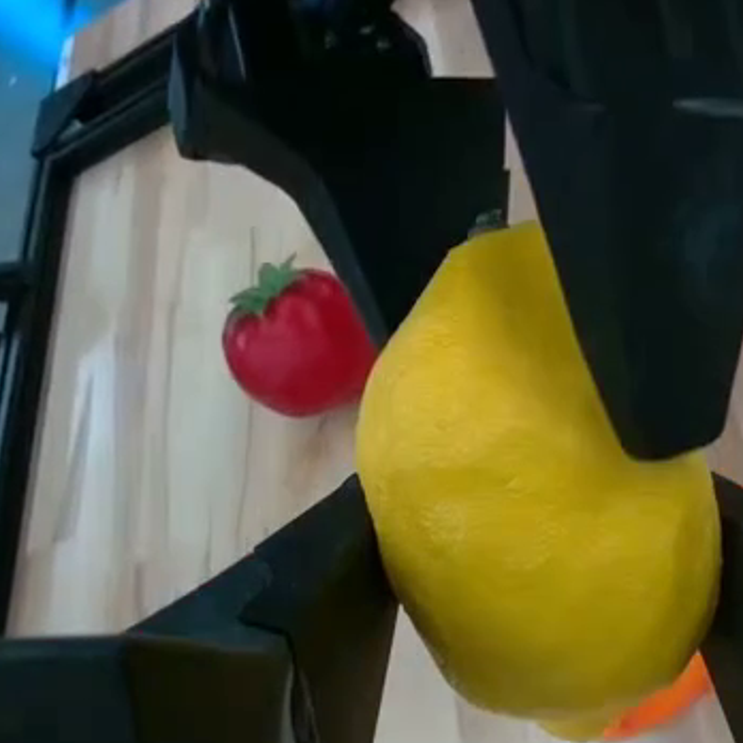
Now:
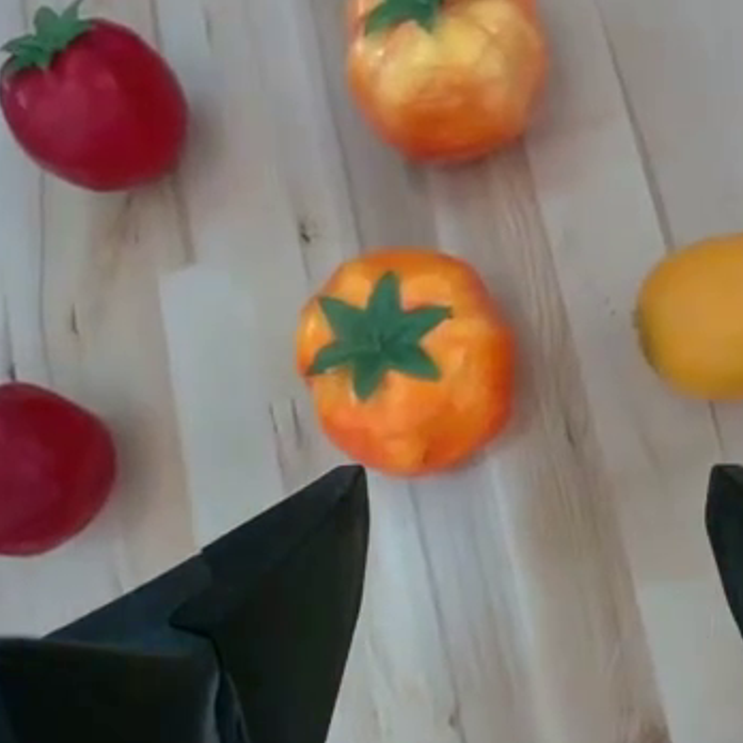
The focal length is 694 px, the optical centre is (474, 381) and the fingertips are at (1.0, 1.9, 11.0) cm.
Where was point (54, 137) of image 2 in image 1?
[264, 373]
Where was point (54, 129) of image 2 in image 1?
[264, 365]
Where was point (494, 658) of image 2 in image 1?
out of view
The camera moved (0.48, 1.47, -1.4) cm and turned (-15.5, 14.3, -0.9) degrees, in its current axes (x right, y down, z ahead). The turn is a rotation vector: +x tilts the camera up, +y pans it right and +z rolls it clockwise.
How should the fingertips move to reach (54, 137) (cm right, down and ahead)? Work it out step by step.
Same point in image 1: (264, 373)
Lens distortion: small, but there's too little parallax to triangulate reliably
Depth: about 27.2 cm
Right of the camera: about -16.7 cm
Down from the camera: about -9.7 cm
From the fingertips = (right, down, depth) - fingertips = (-16.7, -9.7, 27.2) - (1.0, 1.9, 11.0) = (-17.7, -11.6, 16.2) cm
Is that point where the fingertips would close? no
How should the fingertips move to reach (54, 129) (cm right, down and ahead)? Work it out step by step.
Same point in image 1: (264, 365)
Lens distortion: small, but there's too little parallax to triangulate reliably
Depth: about 27.1 cm
Right of the camera: about -16.6 cm
Down from the camera: about -10.0 cm
From the fingertips = (right, down, depth) - fingertips = (-16.6, -10.0, 27.1) - (1.0, 1.9, 11.0) = (-17.6, -11.9, 16.1) cm
Is that point where the fingertips would close? no
